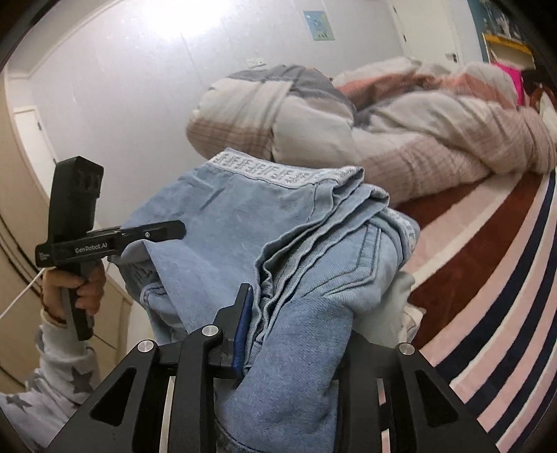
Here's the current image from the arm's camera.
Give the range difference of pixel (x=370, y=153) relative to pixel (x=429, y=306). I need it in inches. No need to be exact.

4

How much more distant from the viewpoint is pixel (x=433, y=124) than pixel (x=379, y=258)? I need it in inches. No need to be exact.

9

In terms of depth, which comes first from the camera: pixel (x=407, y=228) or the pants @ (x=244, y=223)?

pixel (x=407, y=228)

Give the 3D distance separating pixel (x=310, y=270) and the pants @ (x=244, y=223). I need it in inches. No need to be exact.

4

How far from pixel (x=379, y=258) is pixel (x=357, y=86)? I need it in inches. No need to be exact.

20

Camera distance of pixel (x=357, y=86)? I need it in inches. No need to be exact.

16

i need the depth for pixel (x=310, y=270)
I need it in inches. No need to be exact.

4

